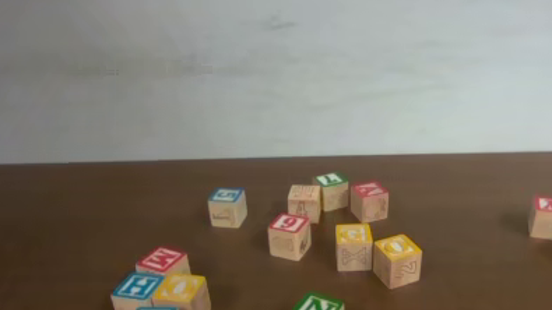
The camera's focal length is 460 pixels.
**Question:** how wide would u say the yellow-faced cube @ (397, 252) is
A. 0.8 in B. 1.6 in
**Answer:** B

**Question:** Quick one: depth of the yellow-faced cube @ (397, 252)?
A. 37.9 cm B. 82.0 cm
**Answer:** A

